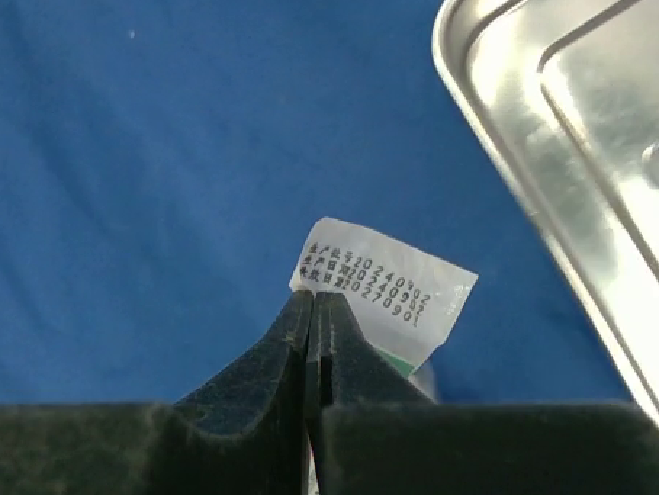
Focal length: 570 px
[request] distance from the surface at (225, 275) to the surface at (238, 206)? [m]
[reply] 0.037m.
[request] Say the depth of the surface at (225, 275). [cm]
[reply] 30.4cm.
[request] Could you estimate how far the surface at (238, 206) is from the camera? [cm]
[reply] 30.0cm.
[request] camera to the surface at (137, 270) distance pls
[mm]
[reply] 322mm.
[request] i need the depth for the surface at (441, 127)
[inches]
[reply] 10.5in.
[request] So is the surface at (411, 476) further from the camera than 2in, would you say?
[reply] No.
